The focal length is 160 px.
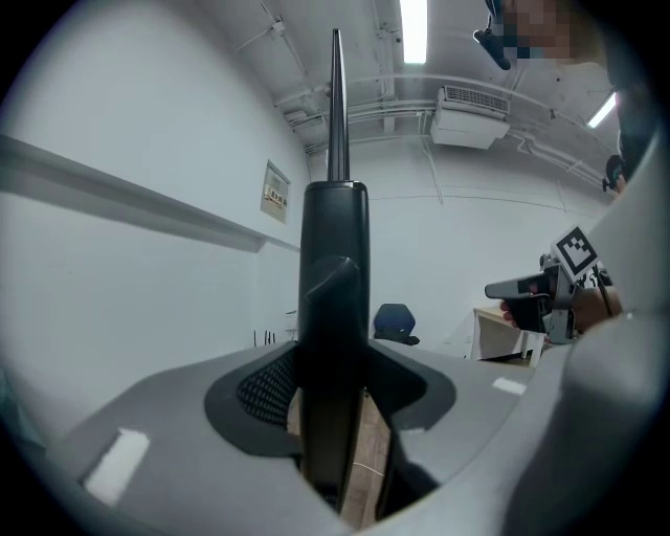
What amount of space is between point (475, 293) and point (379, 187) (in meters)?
1.902

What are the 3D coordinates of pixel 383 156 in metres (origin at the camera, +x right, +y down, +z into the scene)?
(0.760, -1.636, 2.031)

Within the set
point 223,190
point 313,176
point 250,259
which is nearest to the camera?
point 223,190

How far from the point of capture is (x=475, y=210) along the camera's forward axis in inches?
64.92

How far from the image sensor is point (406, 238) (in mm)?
1888

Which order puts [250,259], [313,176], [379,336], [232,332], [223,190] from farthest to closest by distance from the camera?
[313,176] → [379,336] → [250,259] → [232,332] → [223,190]

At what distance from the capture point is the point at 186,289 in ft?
2.517

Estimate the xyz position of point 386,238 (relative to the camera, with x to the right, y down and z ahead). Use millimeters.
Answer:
(692, -353, 1953)

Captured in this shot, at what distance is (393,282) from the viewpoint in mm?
1890

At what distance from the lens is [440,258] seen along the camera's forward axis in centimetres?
175.7

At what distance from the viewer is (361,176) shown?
209.8 cm

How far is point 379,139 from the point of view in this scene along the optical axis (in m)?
2.001

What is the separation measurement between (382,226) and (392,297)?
3.021 feet

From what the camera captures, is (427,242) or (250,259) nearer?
(250,259)

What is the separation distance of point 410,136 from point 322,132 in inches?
51.92

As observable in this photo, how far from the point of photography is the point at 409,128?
73.87 inches

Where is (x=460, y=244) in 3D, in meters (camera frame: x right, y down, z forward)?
(1.627, -0.271, 1.695)

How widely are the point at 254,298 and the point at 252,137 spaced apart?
149.2 cm

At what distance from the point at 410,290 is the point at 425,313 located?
1.141 ft

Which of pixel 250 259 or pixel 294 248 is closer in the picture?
pixel 250 259

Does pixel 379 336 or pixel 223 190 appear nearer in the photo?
pixel 223 190

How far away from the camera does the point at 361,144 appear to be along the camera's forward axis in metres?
2.127

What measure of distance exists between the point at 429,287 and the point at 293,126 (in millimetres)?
2774
